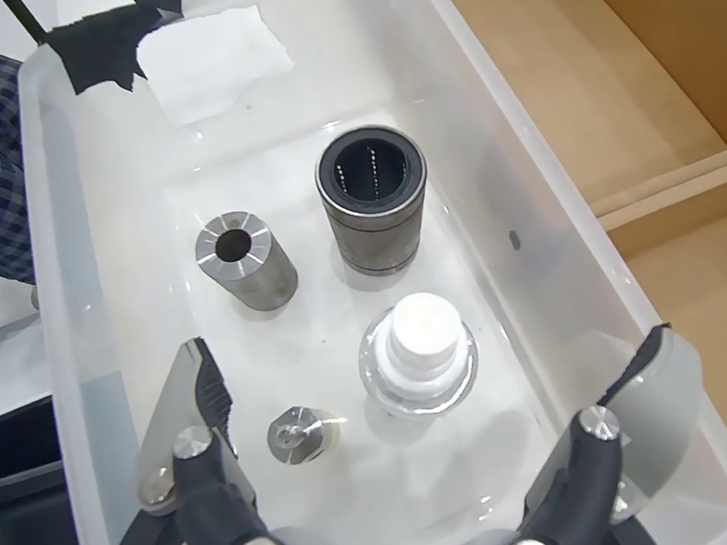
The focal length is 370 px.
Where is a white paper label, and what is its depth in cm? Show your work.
Position in the image: (215, 75)
Opposite edges: (155, 92), (267, 27)
Size in the image = √((267 - 155)² + (92 - 27)²) = 129 px
Real size ≈ 7.0 cm
Distance from the camera = focal length × real size / size in the image = 370 × 7.0 / 129 = 20.1 cm
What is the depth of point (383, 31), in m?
0.214
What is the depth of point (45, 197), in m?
0.136
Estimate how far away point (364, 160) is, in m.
0.183
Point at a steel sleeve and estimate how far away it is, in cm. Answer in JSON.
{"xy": [243, 258], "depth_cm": 17.9}
